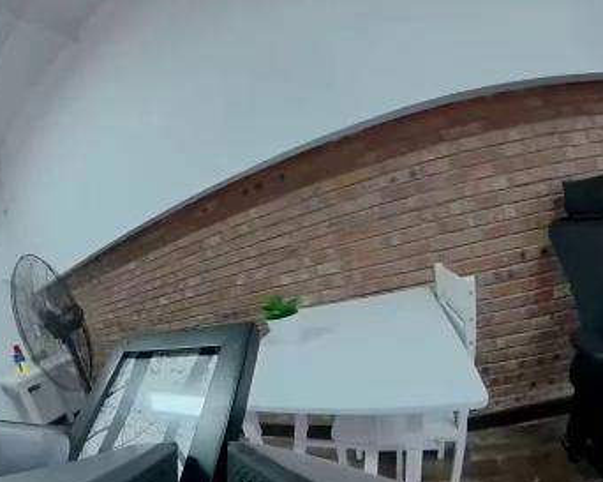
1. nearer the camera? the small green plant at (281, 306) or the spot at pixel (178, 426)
I'd say the spot at pixel (178, 426).
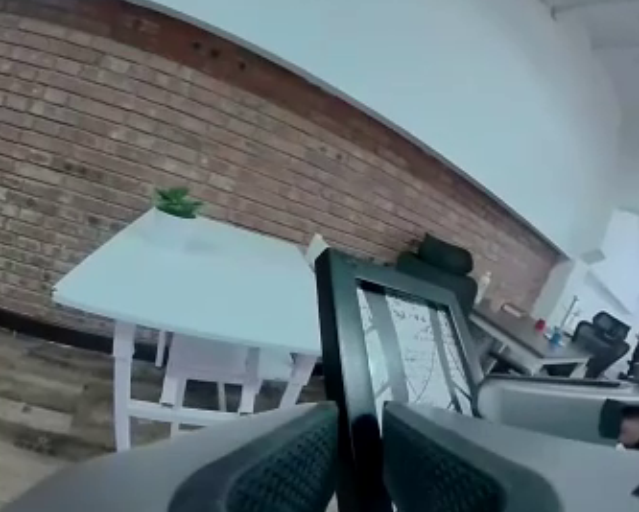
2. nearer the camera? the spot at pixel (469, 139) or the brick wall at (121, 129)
I'd say the brick wall at (121, 129).
